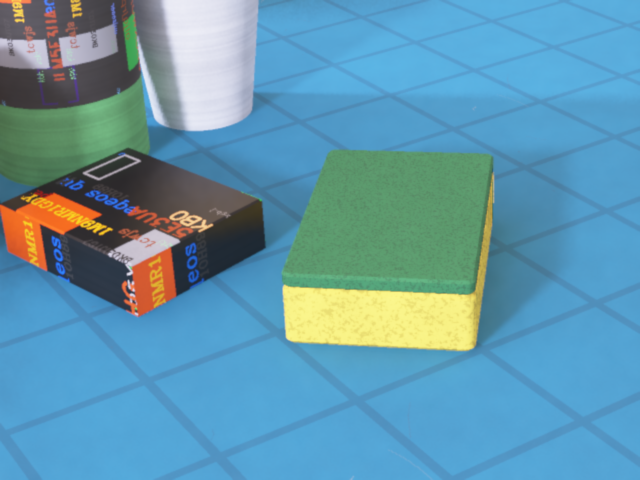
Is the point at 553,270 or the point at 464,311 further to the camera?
the point at 553,270

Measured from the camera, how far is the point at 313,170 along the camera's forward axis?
665 millimetres

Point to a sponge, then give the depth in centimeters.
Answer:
[392,251], 52.8 centimeters

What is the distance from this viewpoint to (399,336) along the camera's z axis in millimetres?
521

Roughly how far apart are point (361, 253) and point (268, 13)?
370mm

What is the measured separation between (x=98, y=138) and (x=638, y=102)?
0.898ft

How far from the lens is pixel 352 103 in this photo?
2.409 feet

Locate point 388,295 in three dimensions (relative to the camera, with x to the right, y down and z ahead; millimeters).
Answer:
(25, 20, 514)

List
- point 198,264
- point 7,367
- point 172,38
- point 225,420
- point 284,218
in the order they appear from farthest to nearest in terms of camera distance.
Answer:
point 172,38, point 284,218, point 198,264, point 7,367, point 225,420

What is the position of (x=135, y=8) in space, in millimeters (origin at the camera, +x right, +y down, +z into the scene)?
(-90, -113, 686)

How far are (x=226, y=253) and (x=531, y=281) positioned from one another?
125 mm

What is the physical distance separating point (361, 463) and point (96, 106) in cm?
25.7

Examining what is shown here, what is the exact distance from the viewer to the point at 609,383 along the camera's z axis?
0.499 m

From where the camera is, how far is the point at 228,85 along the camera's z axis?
704mm

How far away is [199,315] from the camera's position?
0.554 m

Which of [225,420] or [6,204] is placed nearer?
[225,420]

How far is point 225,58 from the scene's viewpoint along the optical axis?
0.695 meters

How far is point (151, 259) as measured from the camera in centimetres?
55.0
